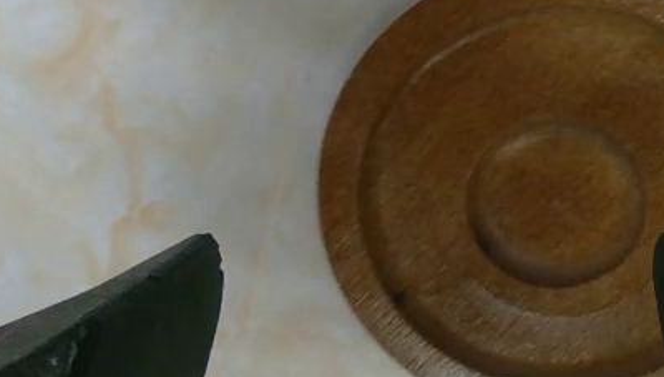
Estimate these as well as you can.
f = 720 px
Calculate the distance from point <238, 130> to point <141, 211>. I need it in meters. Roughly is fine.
Just about 0.04 m.

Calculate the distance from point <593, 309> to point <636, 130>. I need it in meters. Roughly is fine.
Just about 0.04 m.

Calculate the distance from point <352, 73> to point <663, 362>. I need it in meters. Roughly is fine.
Just about 0.10 m.

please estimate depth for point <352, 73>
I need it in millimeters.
Maybe 161 mm.

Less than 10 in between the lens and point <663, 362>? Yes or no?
yes

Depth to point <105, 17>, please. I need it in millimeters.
Somewhere near 185 mm.

